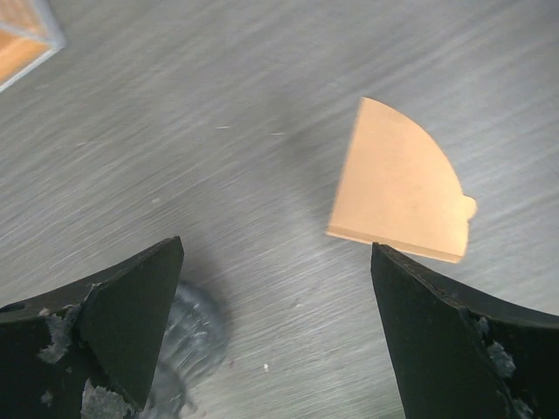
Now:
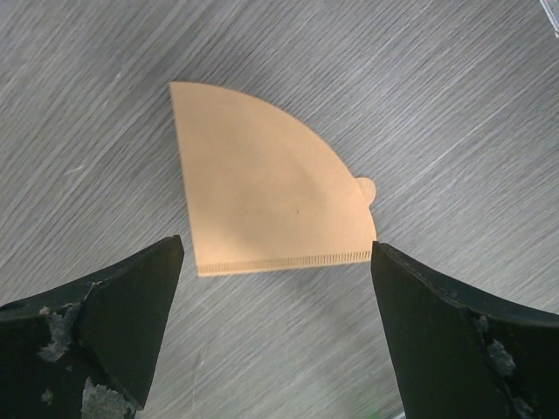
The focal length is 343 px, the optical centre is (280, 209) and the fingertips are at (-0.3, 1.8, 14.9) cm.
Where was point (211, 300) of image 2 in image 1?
[327, 256]
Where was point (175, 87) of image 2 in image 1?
[365, 101]
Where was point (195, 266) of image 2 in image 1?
[325, 226]
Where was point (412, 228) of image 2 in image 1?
[495, 247]
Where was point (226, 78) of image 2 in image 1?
[399, 105]
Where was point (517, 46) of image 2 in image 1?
out of view
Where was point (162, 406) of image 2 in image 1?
[254, 332]
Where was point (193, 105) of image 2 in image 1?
[372, 116]
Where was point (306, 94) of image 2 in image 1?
[448, 129]
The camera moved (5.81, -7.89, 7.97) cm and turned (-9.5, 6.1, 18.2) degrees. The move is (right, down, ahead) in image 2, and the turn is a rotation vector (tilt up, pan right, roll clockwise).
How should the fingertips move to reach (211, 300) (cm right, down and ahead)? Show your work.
Same point in image 1: (327, 256)
Lens distortion: small
Corrected for the turn = (327, 256) rotated by (9.5, -6.1, -18.2) degrees = (294, 189)
Parallax in y = 189 - 300 = -111 px
Pixels from centre = 189 - 209 = -20 px
Depth = (focal length · move down - pixels from centre · move ahead) / parallax = (343 · (-7.89) - (-20) · 7.97) / (-111) = (-2706.27 - (-159.4)) / (-111) = -2546.87 / (-111) = 22.9 cm
Right of the camera = (x - centre x) · depth / focal length = (211 - 280) · 22.9 / 343 = -4.6 cm
Down from the camera = (y - centre y) · depth / focal length = (300 - 209) · 22.9 / 343 = 6.1 cm
From the fingertips = (right, down, depth) - fingertips = (-4.6, 6.1, 22.9) - (-0.3, 1.8, 14.9) = (-4.3, 4.3, 8.0) cm
Between the fingers? no
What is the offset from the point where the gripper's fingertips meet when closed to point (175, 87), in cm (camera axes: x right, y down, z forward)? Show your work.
Same point in image 1: (365, 101)
Lens distortion: small
Corrected for the turn = (365, 101) rotated by (9.5, -6.1, -18.2) degrees = (283, 20)
Parallax in x = 283 - 175 = 108 px
Pixels from centre = 283 - 280 = 3 px
Depth = (focal length · move right - pixels from centre · move ahead) / parallax = (343 · 5.81 - 3 · 7.97) / 108 = (1992.83 - 23.91) / 108 = 1968.92 / 108 = 18.2 cm
Right of the camera = (x - centre x) · depth / focal length = (175 - 280) · 18.2 / 343 = -5.6 cm
Down from the camera = (y - centre y) · depth / focal length = (87 - 209) · 18.2 / 343 = -6.5 cm
From the fingertips = (right, down, depth) - fingertips = (-5.6, -6.5, 18.2) - (-0.3, 1.8, 14.9) = (-5.3, -8.3, 3.3) cm
Between the fingers? no
